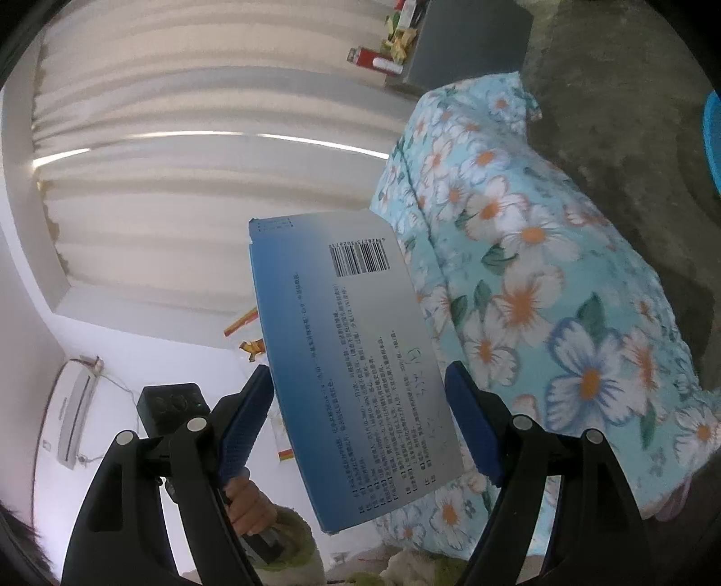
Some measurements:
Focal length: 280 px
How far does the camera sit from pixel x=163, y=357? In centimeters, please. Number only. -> 138.4
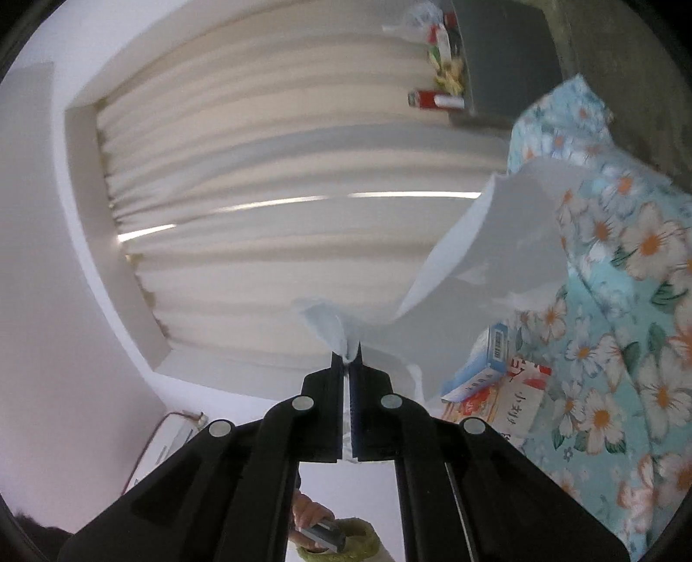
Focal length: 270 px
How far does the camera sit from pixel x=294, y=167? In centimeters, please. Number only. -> 105.7
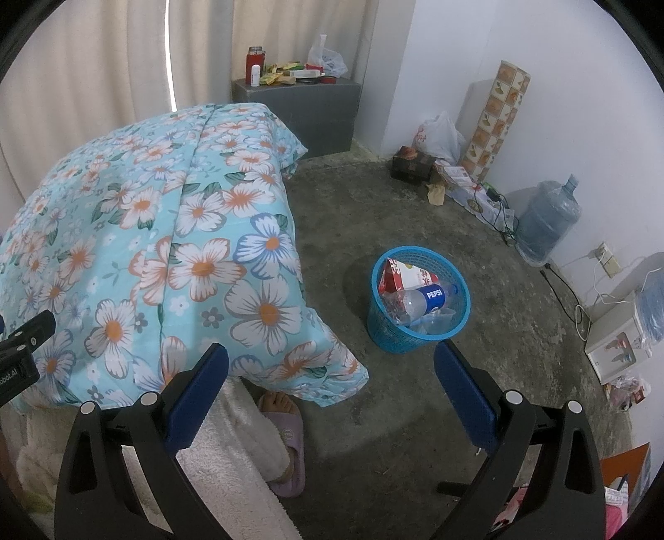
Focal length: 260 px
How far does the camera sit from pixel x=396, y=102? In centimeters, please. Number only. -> 102.4
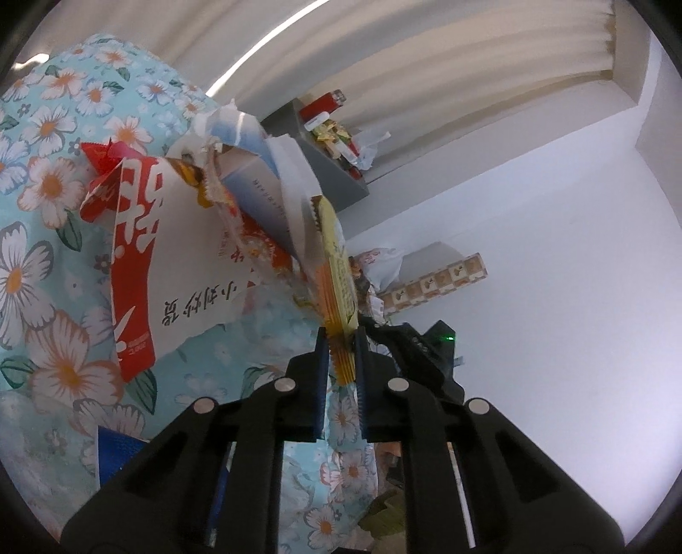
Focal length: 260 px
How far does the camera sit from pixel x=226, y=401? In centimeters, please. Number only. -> 17.7
